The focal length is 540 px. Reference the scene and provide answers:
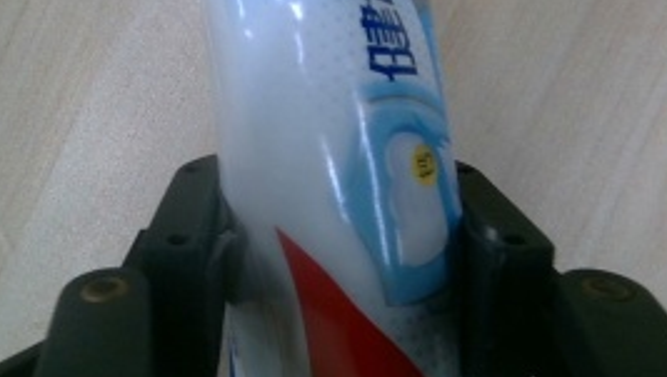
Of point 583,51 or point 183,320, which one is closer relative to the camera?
point 183,320

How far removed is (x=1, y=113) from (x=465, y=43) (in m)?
0.097

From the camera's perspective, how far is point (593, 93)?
0.120 metres

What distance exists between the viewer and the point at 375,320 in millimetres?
71

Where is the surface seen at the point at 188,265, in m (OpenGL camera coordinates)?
(-0.019, -0.010, -0.069)

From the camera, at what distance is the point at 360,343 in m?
0.071

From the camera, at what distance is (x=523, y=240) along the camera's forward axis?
73mm

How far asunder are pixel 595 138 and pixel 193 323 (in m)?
0.094

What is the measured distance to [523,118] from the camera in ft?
0.388

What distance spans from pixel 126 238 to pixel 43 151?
2.5 cm

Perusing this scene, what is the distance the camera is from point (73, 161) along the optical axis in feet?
0.347

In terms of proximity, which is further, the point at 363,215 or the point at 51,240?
the point at 51,240

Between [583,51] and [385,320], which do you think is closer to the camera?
[385,320]

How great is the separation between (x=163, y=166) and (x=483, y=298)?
6.7 cm

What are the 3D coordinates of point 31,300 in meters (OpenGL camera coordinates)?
(-0.063, -0.024, -0.108)

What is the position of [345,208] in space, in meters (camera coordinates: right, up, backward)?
(0.001, -0.002, -0.070)

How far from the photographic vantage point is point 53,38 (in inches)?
4.04

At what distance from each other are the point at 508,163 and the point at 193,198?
0.229 ft

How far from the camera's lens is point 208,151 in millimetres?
109

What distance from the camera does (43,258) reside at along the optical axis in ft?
0.352
